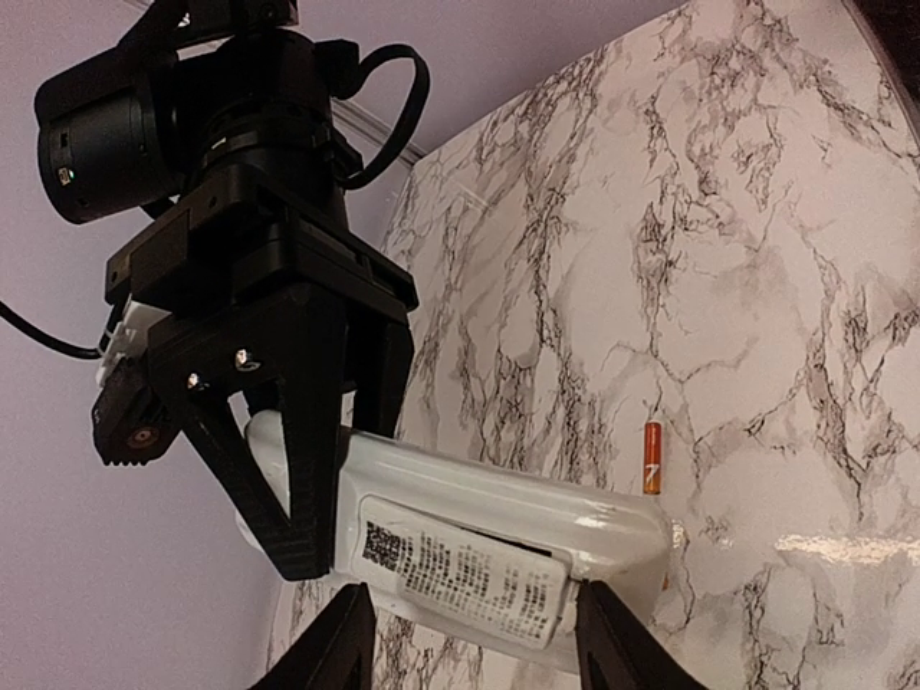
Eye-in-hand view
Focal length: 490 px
The TCP must translate sideways to align with the orange-red cylindrical battery at (x=653, y=430), by 10.9 cm right.
Looking down the gripper's axis, the fingertips are behind the sticker at (x=483, y=582) by 1.0 cm.
Looking down the gripper's axis, the fingertips are behind the orange-red cylindrical battery at (x=653, y=430) by 17.1 cm.
Compared with the fingertips, the sticker at (x=483, y=582) sits off to the side by 0.2 cm right.
